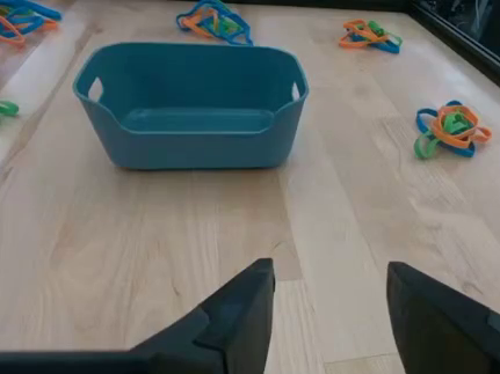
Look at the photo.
Operator: Is the blue plastic tub at (197, 108) positioned less than 10 cm from the arm's fingertips? Yes or no?
Robot: no
